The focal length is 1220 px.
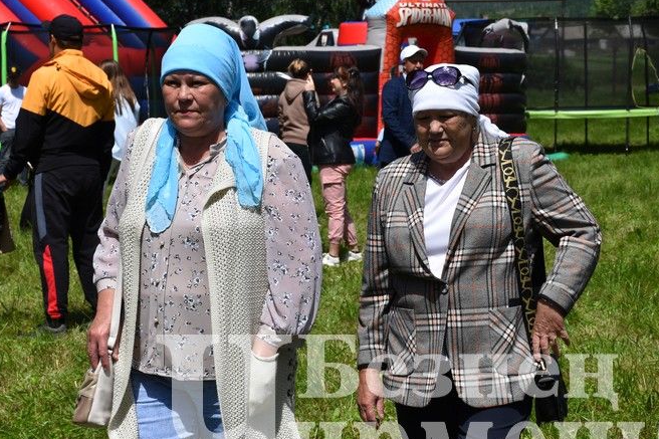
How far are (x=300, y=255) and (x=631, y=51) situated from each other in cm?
2331

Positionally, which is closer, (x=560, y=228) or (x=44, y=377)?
(x=560, y=228)

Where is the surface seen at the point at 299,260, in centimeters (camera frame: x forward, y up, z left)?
(364, -12, 9)

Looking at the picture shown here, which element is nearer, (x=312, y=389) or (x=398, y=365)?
(x=398, y=365)

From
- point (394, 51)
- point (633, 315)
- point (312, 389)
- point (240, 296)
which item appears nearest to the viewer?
point (240, 296)

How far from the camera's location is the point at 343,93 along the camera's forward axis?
1133 cm

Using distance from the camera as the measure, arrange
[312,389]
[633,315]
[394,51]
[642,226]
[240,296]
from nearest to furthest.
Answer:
[240,296] < [312,389] < [633,315] < [642,226] < [394,51]

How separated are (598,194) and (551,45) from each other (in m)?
11.6

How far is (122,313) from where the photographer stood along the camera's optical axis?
12.1 feet

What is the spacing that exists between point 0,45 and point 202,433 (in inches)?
596

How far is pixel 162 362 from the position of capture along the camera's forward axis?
11.9ft

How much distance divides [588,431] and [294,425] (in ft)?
8.24

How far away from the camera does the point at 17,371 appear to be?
728 centimetres

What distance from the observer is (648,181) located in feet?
54.4

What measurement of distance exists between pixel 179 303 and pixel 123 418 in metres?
0.40

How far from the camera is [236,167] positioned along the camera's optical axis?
11.8 feet

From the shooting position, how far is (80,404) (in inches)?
148

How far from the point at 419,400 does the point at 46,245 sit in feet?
15.6

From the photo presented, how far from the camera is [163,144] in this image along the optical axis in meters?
3.68

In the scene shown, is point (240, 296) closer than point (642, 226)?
Yes

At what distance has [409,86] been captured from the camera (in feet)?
12.7

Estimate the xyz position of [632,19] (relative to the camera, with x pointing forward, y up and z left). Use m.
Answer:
(25.61, 4.17, -6.32)

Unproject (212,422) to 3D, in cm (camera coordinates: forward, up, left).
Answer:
(365, -61, 35)
